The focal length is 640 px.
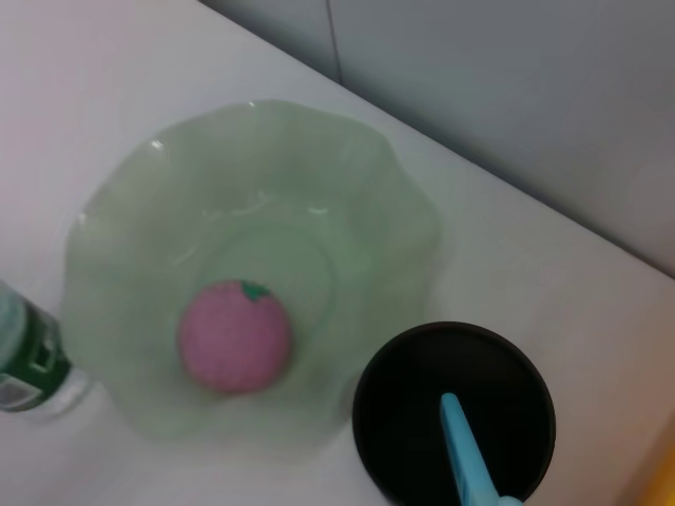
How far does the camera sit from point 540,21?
322 millimetres

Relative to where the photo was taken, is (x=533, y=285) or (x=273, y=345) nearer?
(x=273, y=345)

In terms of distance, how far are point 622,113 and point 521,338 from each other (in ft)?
0.45

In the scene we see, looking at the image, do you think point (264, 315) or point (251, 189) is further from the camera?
point (251, 189)

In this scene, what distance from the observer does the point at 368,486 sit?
1.158 feet

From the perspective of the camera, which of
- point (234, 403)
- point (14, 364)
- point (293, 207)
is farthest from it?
point (293, 207)

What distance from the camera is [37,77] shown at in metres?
0.52

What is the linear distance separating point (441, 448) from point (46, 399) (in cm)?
22.6

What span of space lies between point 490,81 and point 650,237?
134 millimetres

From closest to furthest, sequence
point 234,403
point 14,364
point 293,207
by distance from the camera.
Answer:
1. point 14,364
2. point 234,403
3. point 293,207

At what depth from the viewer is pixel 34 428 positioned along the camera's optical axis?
38.8 centimetres

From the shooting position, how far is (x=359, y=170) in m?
0.40

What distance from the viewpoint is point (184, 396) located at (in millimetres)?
367

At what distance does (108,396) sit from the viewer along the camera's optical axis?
393mm

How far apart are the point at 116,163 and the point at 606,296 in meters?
0.35

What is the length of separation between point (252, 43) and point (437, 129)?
0.550 feet

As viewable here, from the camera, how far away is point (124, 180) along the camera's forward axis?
1.308ft

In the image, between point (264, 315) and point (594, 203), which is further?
point (594, 203)

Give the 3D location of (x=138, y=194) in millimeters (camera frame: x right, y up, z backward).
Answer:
(-130, 38, -404)

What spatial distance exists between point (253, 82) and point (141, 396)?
258 millimetres

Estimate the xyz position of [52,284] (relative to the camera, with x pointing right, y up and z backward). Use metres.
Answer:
(-0.196, -0.020, -0.432)

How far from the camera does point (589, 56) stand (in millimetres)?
317

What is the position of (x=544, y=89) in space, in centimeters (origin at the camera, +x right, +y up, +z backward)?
(11.0, 9.1, -35.4)
